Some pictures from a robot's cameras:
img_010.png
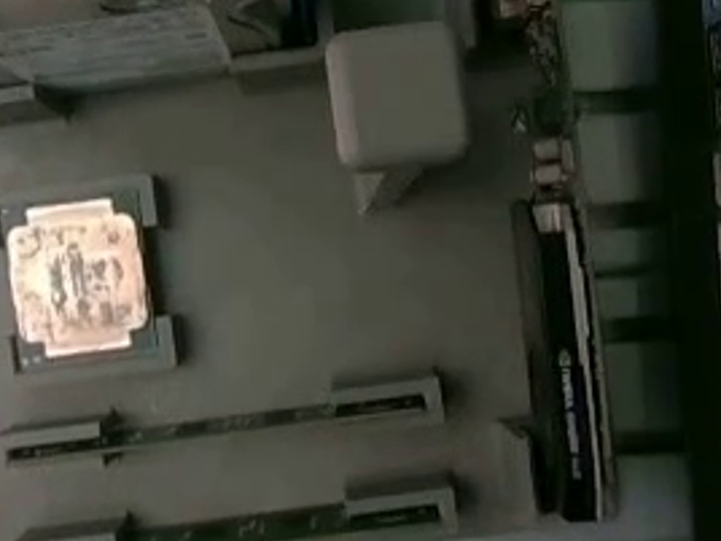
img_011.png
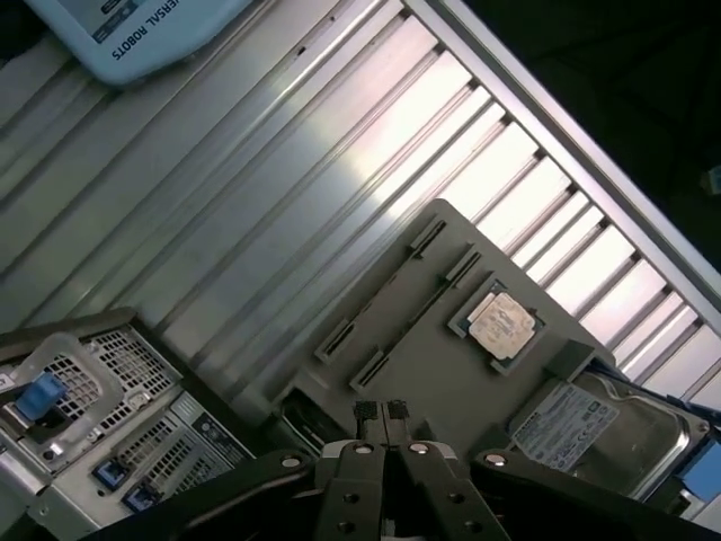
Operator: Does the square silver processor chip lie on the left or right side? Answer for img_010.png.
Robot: left
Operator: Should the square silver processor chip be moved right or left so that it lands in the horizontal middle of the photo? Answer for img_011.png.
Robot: left
